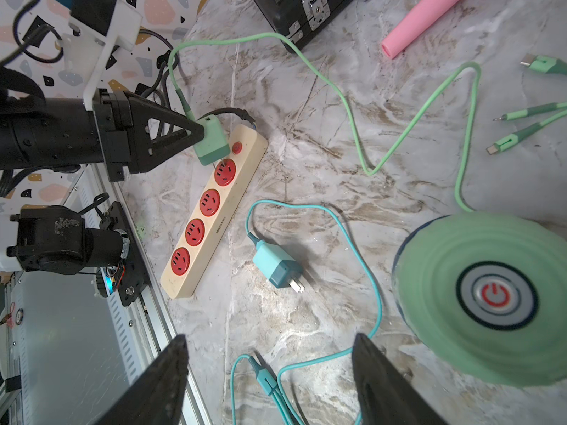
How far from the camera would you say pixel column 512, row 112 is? roughly 8.5 inches
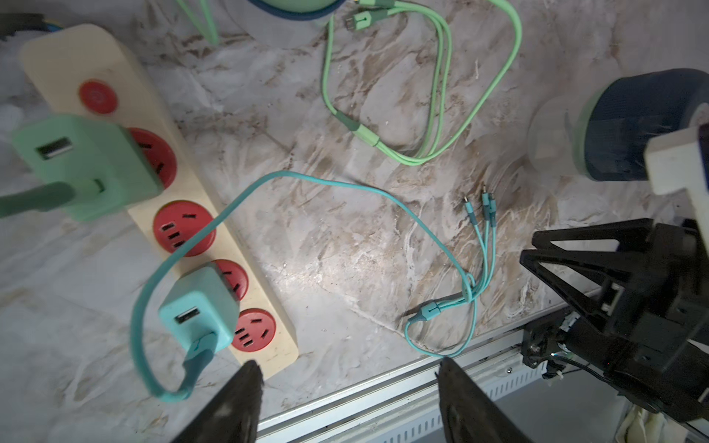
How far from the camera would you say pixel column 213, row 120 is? roughly 7.2 inches
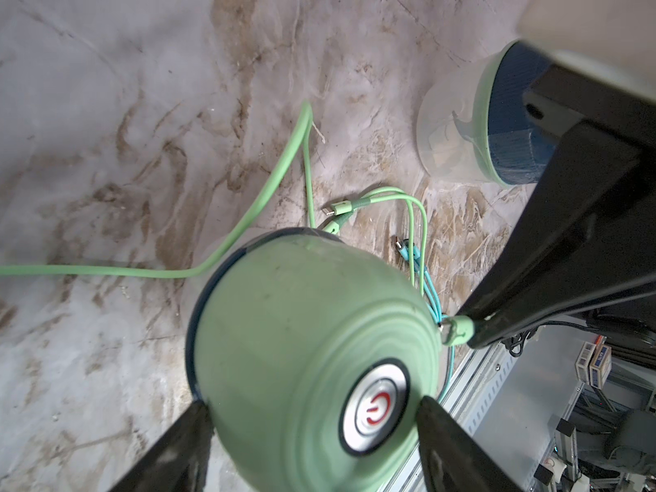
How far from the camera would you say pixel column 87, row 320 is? roughly 5.0 inches
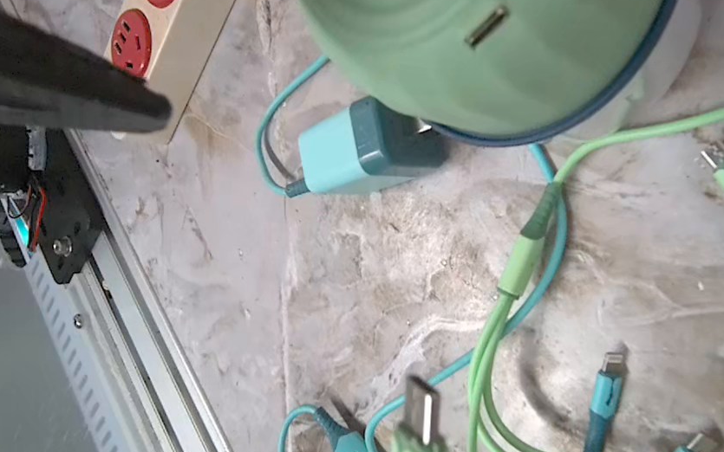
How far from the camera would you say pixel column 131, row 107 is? roughly 4.0 inches
